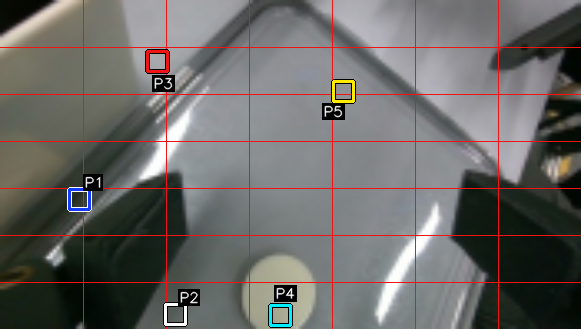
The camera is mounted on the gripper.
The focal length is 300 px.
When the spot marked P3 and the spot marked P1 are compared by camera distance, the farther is the spot marked P3.
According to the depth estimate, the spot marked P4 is 13.4 cm from the camera.
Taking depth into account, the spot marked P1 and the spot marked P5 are 14.6 cm apart.
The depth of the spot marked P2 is 12.6 cm.
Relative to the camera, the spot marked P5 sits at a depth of 18.1 cm.
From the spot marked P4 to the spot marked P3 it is 13.8 cm.
